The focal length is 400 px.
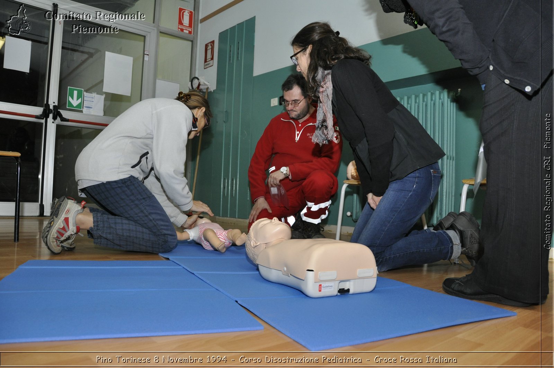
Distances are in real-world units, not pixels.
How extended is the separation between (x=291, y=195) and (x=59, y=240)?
1.51 meters

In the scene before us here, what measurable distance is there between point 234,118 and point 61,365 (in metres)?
4.41

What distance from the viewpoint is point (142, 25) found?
5.39 metres

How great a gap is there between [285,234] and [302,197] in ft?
3.90

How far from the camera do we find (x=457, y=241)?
1.93m

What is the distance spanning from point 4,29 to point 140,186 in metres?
3.79

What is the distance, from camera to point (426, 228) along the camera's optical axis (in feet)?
7.34

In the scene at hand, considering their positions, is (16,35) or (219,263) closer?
(219,263)

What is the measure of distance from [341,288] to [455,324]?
0.39m

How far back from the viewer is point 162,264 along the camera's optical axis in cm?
188

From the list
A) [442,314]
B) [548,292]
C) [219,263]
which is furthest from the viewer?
[219,263]

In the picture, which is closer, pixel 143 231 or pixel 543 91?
pixel 543 91

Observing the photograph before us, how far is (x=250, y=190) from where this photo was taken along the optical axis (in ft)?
10.4

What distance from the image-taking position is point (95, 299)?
118 cm

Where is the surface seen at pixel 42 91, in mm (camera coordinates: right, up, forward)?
(-2786, 1095, 4703)

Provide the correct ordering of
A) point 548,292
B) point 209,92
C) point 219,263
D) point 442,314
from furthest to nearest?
point 209,92
point 219,263
point 548,292
point 442,314

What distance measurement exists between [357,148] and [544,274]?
84cm

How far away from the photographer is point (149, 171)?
92.7 inches

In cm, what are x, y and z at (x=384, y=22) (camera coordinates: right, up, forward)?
(88, 132, 322)

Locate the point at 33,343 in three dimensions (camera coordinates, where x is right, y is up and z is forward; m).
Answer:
(-0.53, -0.35, 0.86)

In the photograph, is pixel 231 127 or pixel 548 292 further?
pixel 231 127

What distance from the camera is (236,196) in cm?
486

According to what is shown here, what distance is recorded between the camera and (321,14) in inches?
150
